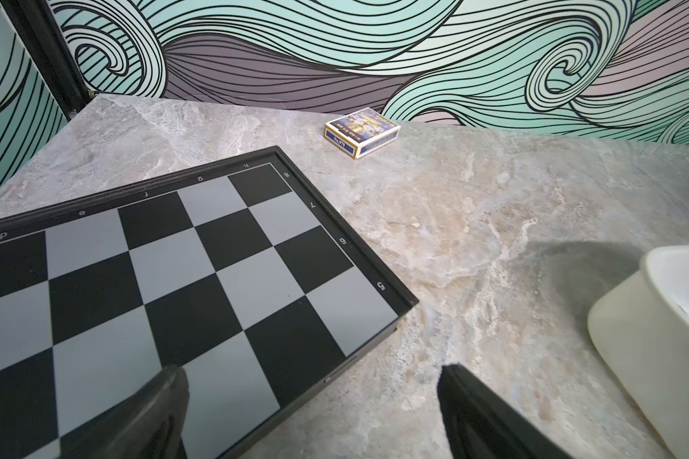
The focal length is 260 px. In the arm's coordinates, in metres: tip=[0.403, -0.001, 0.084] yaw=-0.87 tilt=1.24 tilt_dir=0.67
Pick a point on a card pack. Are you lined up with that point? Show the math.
Card pack: at (361, 133)
Spot straight below the gripper: (301, 422)
Offset right in the picture: about 0.068 m
Offset up in the picture: about 0.287 m
Picture right, in the arm's axes = (cos(yaw), sin(yaw)) = (cos(-0.87), sin(-0.87)) = (0.645, -0.764)
Picture up, in the arm's axes = (-sin(yaw), cos(yaw)) = (0.764, 0.645)
Move = offset right * picture right + offset up * picture up = 0.068 * (0.645, -0.764) + 0.287 * (0.764, 0.645) = (0.263, 0.133) m
New position = tip + move = (0.403, -0.001) + (0.263, 0.133) = (0.666, 0.132) m
Distance to move = sqrt(0.263^2 + 0.133^2) = 0.295 m
Lined up (within 0.02 m)? 0.295 >= 0.02, so no
